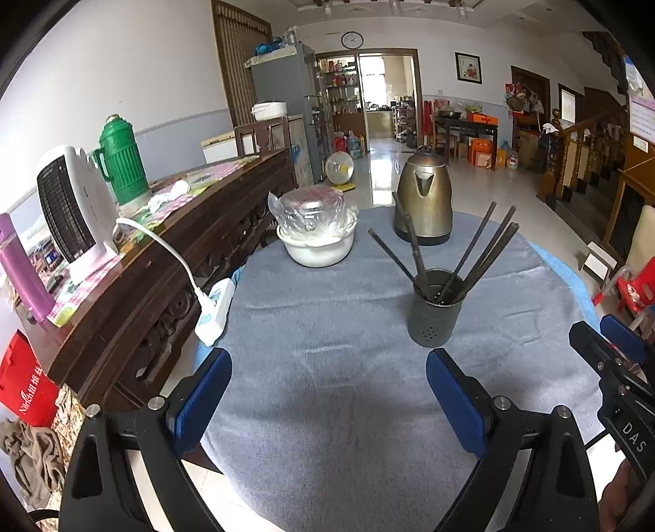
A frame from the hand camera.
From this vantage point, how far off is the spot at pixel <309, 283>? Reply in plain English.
In this image, the depth of the spot at pixel <309, 283> is roughly 53.2cm.
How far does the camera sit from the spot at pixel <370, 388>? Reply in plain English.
The spot at pixel <370, 388> appears at a camera distance of 33.5cm.
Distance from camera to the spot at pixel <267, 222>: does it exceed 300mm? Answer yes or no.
Yes
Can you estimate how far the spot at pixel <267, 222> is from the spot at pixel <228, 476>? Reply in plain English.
The spot at pixel <267, 222> lies at a distance from the spot at pixel <228, 476> of about 70.9cm.
